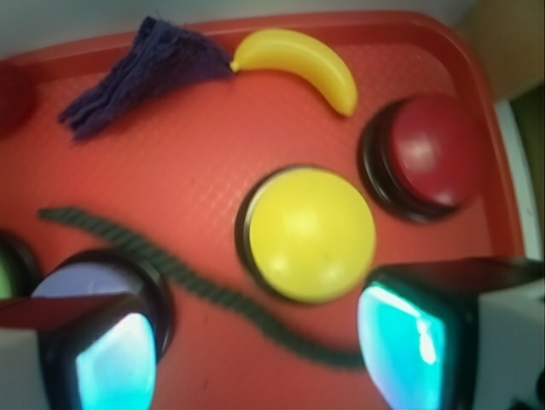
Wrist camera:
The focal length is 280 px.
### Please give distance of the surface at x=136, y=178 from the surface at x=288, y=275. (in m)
0.122 m

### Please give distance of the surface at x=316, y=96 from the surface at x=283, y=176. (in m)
0.082 m

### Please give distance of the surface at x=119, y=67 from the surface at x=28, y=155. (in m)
0.101 m

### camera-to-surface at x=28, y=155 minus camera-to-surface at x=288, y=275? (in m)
0.039 m

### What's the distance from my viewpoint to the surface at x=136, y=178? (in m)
0.192 m

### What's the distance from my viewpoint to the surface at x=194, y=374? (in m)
0.179 m

